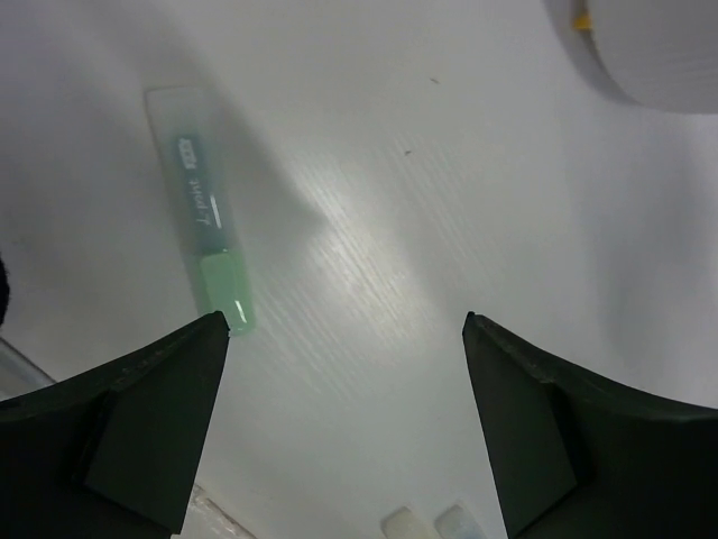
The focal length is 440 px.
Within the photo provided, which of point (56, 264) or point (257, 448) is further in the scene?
point (257, 448)

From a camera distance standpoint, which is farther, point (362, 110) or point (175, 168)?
point (362, 110)

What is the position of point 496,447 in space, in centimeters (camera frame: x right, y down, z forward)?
(3.5, 4.7, 11.6)

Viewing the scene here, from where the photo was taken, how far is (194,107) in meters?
0.19

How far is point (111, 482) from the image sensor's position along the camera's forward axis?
8.2 cm

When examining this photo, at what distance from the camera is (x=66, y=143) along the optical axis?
182mm

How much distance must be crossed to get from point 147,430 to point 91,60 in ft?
0.52

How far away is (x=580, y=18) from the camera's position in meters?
0.24

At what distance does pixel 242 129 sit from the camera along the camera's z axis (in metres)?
0.20

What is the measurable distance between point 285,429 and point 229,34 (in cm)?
20.5

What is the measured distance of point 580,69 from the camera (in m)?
0.26

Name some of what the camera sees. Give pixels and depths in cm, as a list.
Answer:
- green marker (204, 229): 20.7 cm

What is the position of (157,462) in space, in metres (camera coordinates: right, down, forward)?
(-0.047, 0.044, 0.101)

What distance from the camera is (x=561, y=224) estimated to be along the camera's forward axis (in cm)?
28.1

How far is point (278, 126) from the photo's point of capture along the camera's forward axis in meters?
0.21

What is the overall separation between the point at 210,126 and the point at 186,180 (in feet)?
0.09

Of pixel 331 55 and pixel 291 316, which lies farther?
pixel 291 316

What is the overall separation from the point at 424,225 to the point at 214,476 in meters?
0.18
